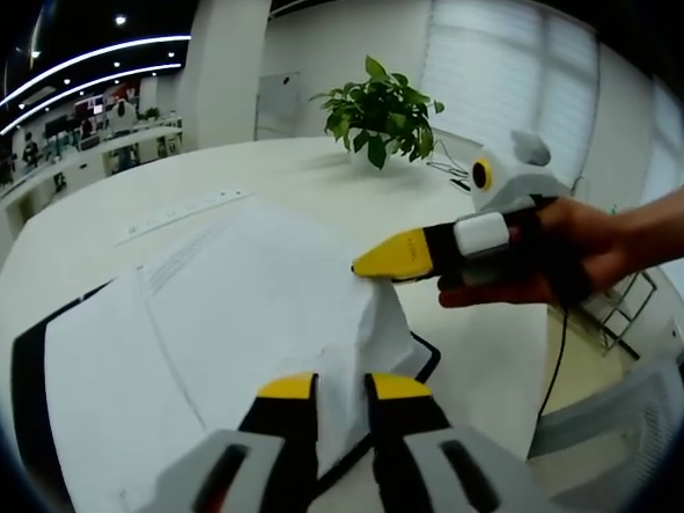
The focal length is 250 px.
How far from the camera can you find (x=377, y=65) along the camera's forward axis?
2.029 feet

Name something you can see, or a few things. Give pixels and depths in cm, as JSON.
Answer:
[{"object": "leafy green plant", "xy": [376, 105], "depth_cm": 62.3}]

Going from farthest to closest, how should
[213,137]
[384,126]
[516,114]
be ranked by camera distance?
[213,137] > [516,114] > [384,126]

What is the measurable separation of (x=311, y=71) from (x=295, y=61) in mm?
368

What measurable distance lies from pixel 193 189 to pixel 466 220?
54.5 centimetres

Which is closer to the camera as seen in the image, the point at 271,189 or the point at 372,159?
the point at 271,189

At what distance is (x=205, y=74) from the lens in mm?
1663

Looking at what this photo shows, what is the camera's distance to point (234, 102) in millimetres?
2154

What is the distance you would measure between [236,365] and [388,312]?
0.125 metres

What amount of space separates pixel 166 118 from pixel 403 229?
222.84 inches

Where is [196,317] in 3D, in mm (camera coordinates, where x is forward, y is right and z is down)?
(194, -137, 57)

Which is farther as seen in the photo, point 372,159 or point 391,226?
point 372,159

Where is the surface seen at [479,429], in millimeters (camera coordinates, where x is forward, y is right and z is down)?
(146, 119, 148)

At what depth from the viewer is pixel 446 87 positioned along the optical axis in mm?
1718

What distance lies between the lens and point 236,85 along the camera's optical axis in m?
2.034

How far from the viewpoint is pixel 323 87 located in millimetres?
2406

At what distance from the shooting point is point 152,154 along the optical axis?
325.7 cm

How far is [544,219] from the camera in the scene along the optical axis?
12.7 cm
